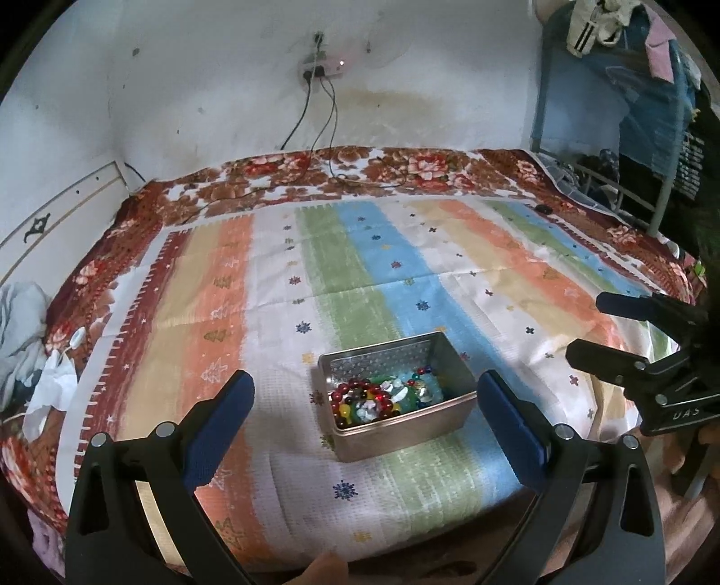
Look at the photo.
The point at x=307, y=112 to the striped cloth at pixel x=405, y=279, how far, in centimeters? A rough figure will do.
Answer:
roughly 92 centimeters
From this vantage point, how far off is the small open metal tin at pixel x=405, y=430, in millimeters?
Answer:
It's about 228 millimeters away.
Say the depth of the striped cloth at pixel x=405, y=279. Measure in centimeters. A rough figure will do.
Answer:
About 49 centimeters.
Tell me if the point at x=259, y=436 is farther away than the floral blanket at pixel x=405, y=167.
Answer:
no
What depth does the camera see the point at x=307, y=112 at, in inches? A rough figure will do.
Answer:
I'd say 37 inches.
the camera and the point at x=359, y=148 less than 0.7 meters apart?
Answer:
no
